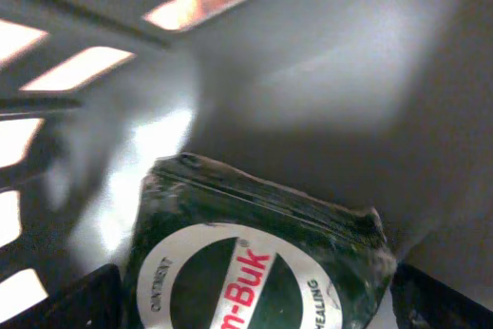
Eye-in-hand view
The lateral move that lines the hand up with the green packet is 0.3 centimeters to the right.
